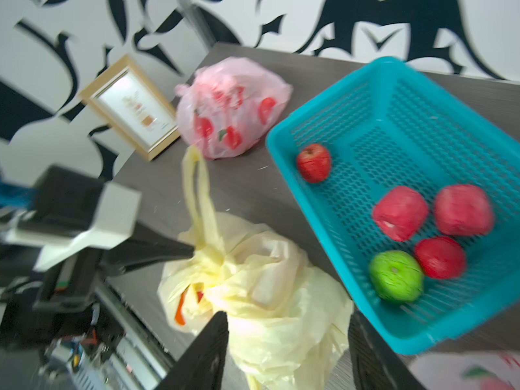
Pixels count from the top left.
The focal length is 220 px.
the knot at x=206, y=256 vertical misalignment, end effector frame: Down by 8.2 cm.
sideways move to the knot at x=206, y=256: Left by 10.0 cm.
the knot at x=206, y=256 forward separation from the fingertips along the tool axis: 13.2 cm.
